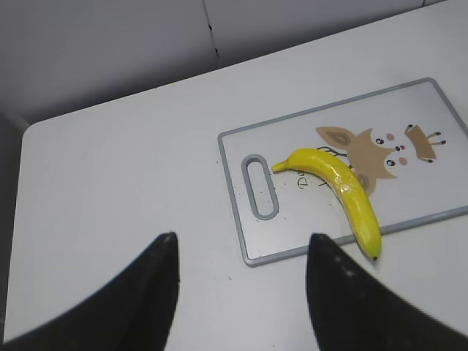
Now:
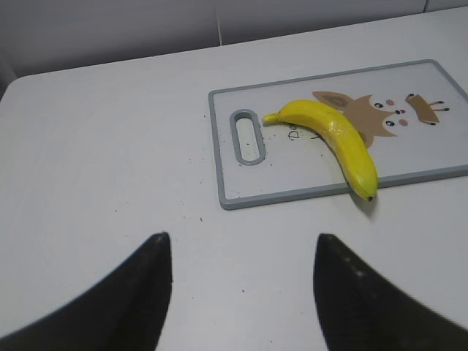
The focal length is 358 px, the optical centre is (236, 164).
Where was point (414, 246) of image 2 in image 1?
[414, 296]
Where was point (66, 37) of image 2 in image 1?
[69, 82]
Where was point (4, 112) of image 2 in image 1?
[30, 170]
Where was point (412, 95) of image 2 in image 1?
[410, 126]
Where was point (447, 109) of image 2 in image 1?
[444, 142]
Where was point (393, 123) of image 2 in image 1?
[393, 163]
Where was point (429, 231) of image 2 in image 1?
[426, 279]
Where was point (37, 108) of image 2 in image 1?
[60, 164]
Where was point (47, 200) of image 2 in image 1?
[95, 268]
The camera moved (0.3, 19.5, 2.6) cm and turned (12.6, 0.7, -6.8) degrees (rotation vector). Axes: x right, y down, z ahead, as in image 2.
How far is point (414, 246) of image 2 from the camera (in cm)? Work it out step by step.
Match in image 1: (414, 296)
Lens distortion: small
Without the rotation = (414, 296) rotated by (-12.6, -0.7, 6.8) degrees = (406, 417)
Disparity in y = 417 - 246 = 171 px
Pixels from centre = 417 - 164 = 253 px
Depth = (focal length * move down - pixels from centre * move ahead) / disparity = (358 * 19.5 - 253 * 2.6) / 171 = (6981 - 657.8) / 171 = 6323.2 / 171 = 37.0 cm
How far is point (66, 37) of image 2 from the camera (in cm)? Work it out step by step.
Match in image 1: (69, 82)
Lens distortion: small
Without the rotation = (69, 82) rotated by (-12.6, -0.7, 6.8) degrees = (75, 143)
Disparity in y = 143 - 37 = 106 px
Pixels from centre = 143 - 164 = -21 px
Depth = (focal length * move down - pixels from centre * move ahead) / disparity = (358 * 19.5 - (-21) * 2.6) / 106 = (6981 - (-54.6)) / 106 = 7035.6 / 106 = 66.4 cm
